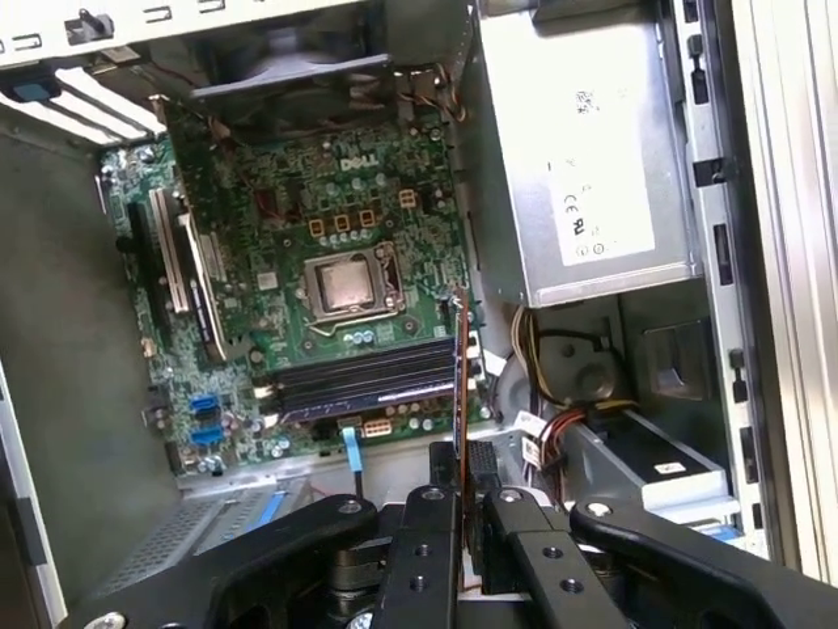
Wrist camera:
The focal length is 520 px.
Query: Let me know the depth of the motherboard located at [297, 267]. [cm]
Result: I'd say 37.4 centimeters.
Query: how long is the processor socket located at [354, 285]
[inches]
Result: Looks like 2.7 inches.
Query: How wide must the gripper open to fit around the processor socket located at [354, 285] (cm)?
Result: Maybe 4.8 centimeters.
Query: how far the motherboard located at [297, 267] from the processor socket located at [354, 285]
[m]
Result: Just about 0.043 meters.
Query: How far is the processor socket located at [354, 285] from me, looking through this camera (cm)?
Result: Somewhere near 37.0 centimeters.
